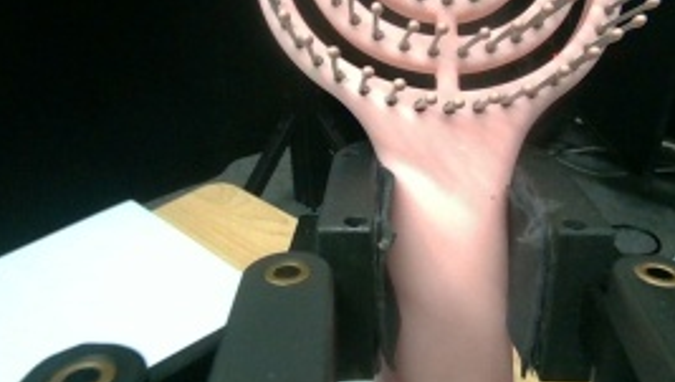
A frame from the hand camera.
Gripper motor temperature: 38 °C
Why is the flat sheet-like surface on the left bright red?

It isn't red; it's white.

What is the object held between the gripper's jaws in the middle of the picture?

A hairbrush

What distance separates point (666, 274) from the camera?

About 2.6 inches

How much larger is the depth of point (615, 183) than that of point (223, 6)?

About 26.0 inches

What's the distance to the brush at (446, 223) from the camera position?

About 3.4 inches

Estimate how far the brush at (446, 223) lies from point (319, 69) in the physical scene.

About 1.2 inches

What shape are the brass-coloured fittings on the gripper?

Round rings

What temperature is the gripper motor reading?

38 °C

